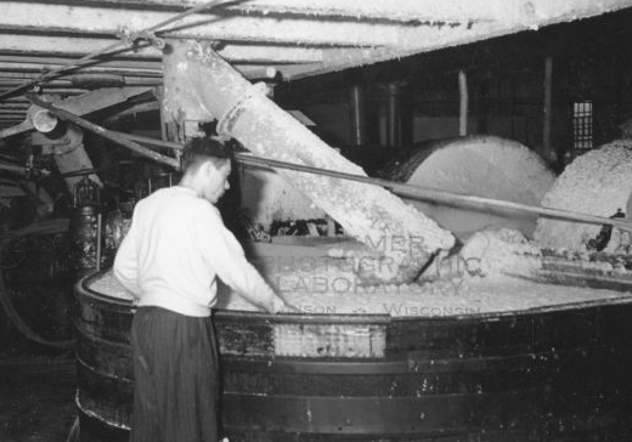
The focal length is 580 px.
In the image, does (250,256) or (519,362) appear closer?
(519,362)

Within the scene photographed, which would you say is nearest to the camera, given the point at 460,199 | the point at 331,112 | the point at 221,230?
the point at 221,230

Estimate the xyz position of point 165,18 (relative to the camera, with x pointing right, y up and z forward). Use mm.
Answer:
(-893, 1204, 3432)

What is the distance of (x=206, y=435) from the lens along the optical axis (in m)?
2.67

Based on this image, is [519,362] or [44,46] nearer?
[519,362]

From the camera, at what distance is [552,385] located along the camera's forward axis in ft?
10.1

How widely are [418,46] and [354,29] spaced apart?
0.50m

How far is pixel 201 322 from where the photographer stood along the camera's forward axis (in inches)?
104

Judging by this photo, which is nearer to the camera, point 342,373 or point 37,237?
point 342,373

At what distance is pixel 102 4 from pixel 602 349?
3308mm

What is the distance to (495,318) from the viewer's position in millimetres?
2974

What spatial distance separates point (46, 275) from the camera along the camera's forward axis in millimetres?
6696

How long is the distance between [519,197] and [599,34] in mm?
8989

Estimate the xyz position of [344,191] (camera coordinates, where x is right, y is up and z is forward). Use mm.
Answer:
(171, 179, 3512)

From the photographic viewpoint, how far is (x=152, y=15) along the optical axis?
3.41m

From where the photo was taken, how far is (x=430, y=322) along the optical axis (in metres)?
2.95

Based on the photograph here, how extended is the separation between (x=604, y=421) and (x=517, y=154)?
317cm

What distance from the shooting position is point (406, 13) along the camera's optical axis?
3318 millimetres

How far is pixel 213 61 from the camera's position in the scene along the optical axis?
12.7 feet

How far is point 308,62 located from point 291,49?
0.37 m

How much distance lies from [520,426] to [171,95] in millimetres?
2867

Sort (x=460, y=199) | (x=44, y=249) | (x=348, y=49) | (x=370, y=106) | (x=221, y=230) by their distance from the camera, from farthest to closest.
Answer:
1. (x=370, y=106)
2. (x=44, y=249)
3. (x=348, y=49)
4. (x=460, y=199)
5. (x=221, y=230)

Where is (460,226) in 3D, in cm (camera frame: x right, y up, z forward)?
(136, -5, 554)
